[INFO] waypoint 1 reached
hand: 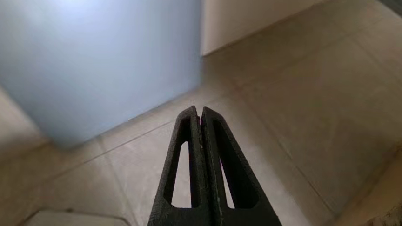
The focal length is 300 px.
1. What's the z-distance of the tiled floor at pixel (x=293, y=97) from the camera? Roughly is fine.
127 cm
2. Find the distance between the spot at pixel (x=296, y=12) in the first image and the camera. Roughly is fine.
137 cm
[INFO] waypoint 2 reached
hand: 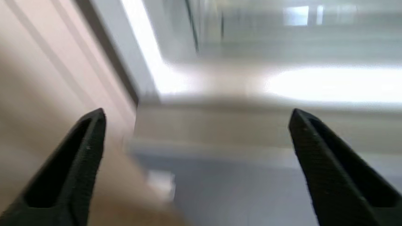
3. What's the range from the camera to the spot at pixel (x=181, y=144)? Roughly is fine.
35 cm
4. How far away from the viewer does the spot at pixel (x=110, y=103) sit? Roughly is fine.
42 cm
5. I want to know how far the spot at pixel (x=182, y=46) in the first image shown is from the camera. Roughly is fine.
100 cm
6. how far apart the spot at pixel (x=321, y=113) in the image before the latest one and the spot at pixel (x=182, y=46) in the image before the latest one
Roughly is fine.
63 cm
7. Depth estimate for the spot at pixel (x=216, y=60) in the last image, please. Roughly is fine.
32 cm
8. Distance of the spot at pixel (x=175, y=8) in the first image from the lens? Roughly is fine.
86 cm
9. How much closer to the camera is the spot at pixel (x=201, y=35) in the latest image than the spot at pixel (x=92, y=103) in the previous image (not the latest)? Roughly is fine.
67 cm
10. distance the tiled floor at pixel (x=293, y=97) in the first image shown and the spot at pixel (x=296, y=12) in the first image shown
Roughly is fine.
39 cm
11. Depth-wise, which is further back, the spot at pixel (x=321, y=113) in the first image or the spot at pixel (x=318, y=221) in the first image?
the spot at pixel (x=321, y=113) in the first image
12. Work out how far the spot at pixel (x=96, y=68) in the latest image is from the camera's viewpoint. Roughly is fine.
35 cm
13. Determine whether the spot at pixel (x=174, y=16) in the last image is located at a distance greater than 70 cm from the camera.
nope
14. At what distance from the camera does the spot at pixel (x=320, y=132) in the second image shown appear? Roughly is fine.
12 cm
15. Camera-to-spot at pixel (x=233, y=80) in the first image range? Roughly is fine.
130 cm
